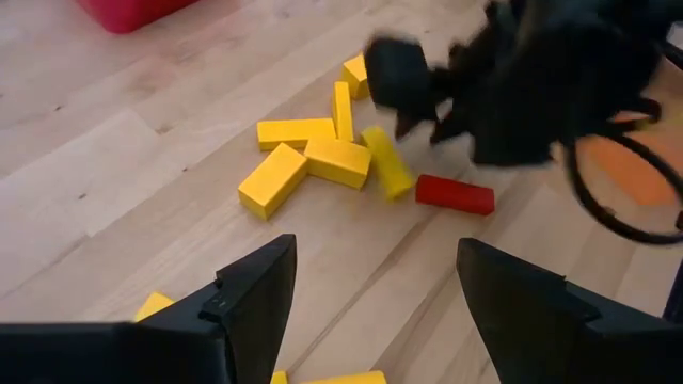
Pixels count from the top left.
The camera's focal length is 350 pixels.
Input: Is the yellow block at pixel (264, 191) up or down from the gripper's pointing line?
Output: down
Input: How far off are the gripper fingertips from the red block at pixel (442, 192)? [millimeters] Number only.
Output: 240
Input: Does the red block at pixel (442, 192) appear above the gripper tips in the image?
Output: yes
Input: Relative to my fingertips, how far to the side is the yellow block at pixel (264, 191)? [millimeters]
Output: 78 to the left
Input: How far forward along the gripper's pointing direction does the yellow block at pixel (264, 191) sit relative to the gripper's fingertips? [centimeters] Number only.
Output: 17.8
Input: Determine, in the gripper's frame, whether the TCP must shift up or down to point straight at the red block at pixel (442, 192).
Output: down
